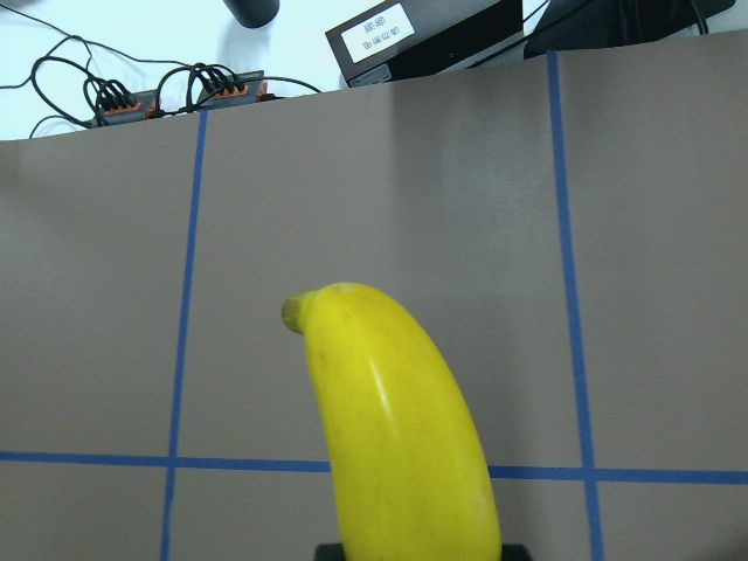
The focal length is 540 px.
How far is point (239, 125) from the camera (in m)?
0.631
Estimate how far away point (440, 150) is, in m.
0.555
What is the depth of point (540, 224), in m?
0.509
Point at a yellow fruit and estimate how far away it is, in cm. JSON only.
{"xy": [414, 496], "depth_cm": 12.9}
